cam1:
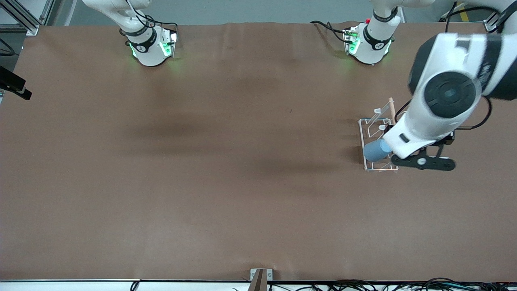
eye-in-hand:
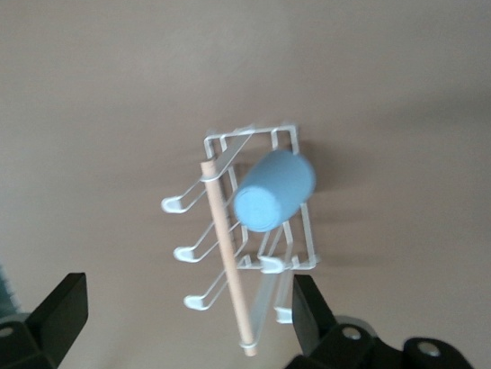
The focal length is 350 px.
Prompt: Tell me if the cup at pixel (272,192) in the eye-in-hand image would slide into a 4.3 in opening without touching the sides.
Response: Yes

